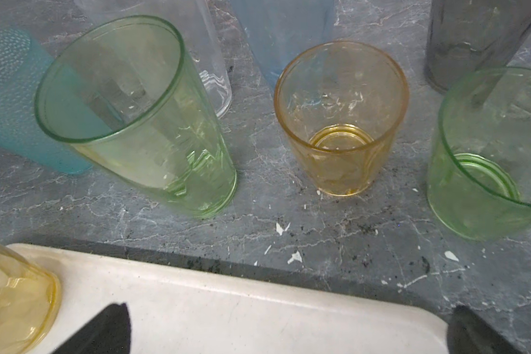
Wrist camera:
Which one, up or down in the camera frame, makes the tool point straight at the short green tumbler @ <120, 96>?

up

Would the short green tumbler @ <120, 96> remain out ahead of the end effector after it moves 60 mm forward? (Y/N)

Y

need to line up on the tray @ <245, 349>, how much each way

32 mm to the left; 130 mm down

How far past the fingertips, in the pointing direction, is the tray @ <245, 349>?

72 mm

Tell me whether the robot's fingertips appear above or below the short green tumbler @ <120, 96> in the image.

below

